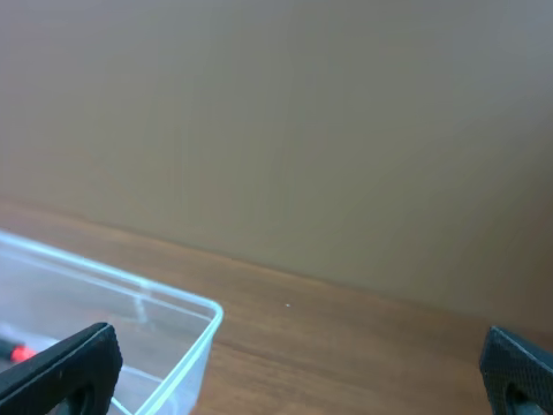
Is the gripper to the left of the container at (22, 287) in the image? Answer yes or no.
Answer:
no
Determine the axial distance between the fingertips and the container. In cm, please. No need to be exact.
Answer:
around 24 centimetres
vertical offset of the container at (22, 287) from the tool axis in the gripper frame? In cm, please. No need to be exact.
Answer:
16 centimetres down
